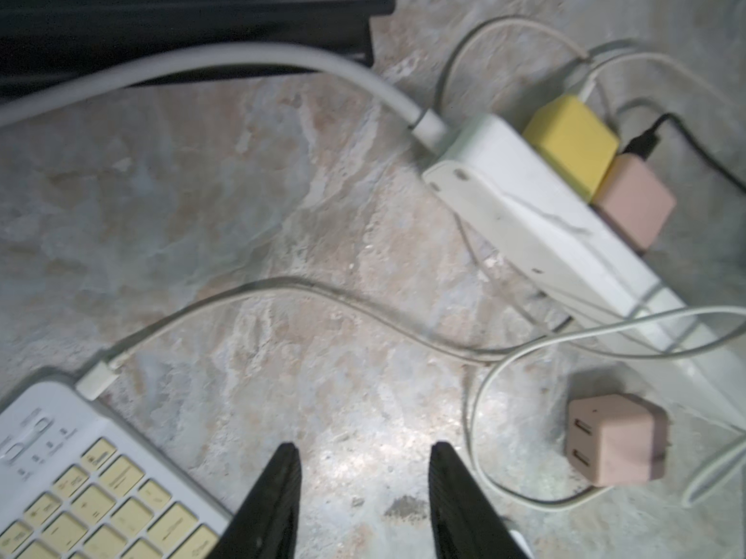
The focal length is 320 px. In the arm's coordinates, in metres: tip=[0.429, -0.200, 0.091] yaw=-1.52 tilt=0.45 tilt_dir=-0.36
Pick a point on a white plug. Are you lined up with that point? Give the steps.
White plug: pixel (95, 379)
Where the gripper would land: (333, 364)
Offset right in the image ≈ -0.113 m
Offset up in the image ≈ 0.002 m
Image right, in the arm's axes = (cos(yaw), sin(yaw)) = (cos(-1.52), sin(-1.52)) = (0.051, -0.999)
Image up, in the arm's axes = (-sin(yaw), cos(yaw)) = (0.999, 0.051)
Move = offset right · image right + offset up · image up = -0.113 · (0.051, -0.999) + 0.002 · (0.999, 0.051) = (-0.004, 0.113) m
New position = tip + move = (0.429, -0.200) + (-0.004, 0.113) = (0.425, -0.087) m
Distance to move = √((-0.004)² + 0.113²) = 0.113 m
Lined up (within 0.02 m)? 0.113 ≥ 0.02, so no
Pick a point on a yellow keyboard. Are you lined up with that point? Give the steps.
Yellow keyboard: pixel (60, 484)
Where the gripper would land: (333, 364)
Offset right in the image ≈ -0.131 m
Offset up in the image ≈ -0.045 m
Image right, in the arm's axes = (cos(yaw), sin(yaw)) = (cos(-1.52), sin(-1.52)) = (0.051, -0.999)
Image up, in the arm's axes = (-sin(yaw), cos(yaw)) = (0.999, 0.051)
Move = offset right · image right + offset up · image up = -0.131 · (0.051, -0.999) + (-0.045) · (0.999, 0.051) = (-0.052, 0.129) m
New position = tip + move = (0.429, -0.200) + (-0.052, 0.129) = (0.377, -0.071) m
Distance to move = √((-0.052)² + 0.129²) = 0.139 m
Lined up (within 0.02 m)? 0.139 ≥ 0.02, so no
